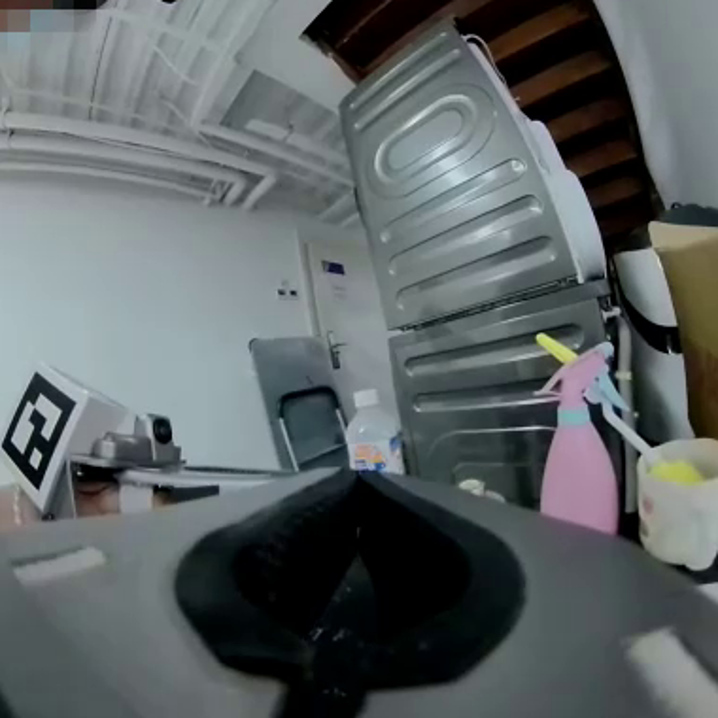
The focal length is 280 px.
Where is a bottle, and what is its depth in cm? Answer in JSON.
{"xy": [375, 431], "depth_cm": 34.0}
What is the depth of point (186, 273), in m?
1.74
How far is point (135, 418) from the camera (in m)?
0.16
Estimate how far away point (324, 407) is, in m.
2.02
